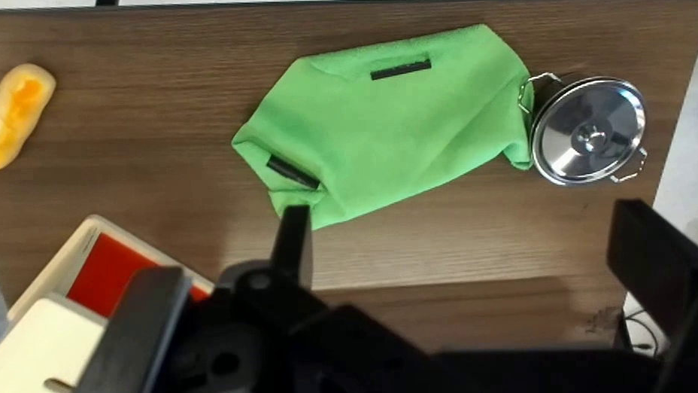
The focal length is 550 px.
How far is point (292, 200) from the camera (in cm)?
48.5
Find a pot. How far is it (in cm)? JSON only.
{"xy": [588, 132], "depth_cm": 44.0}
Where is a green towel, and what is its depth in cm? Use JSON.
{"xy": [384, 125], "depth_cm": 46.2}
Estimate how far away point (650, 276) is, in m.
0.139
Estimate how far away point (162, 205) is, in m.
0.500
